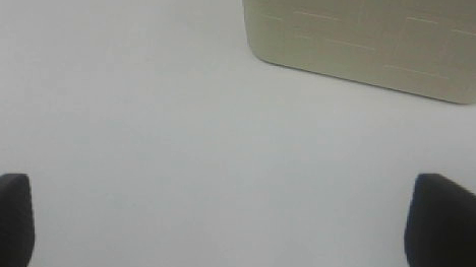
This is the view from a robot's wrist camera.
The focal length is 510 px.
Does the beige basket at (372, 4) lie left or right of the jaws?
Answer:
Right
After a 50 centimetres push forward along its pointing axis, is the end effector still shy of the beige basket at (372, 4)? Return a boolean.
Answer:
False
